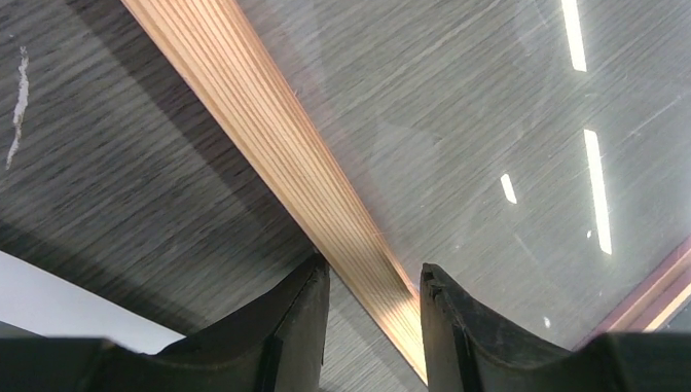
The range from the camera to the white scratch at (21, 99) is 9.9 cm.
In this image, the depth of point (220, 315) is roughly 14.4 cm.
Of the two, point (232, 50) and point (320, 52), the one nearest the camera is point (232, 50).
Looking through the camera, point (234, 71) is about 10.2 cm away.
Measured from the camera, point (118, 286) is 12.5 cm away.
